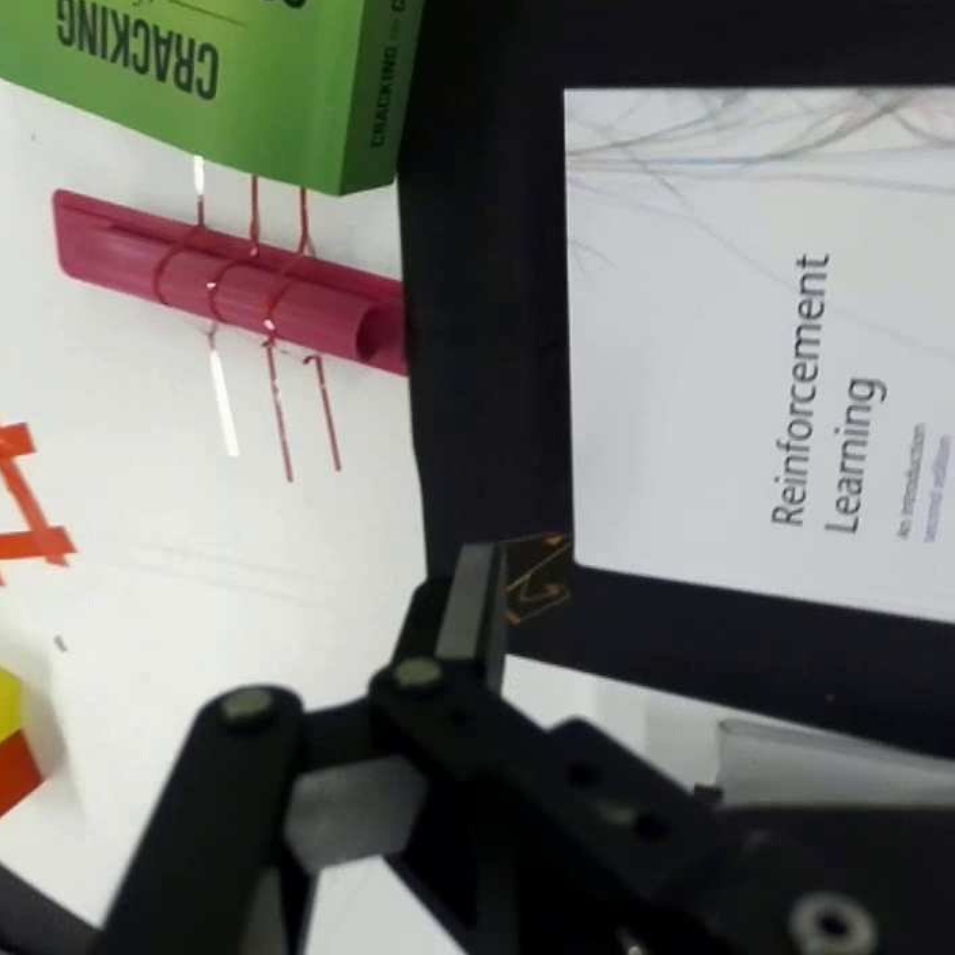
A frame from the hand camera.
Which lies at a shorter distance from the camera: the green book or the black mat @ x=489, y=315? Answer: The green book
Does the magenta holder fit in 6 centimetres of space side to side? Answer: Yep
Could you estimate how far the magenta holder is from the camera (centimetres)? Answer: 41 centimetres
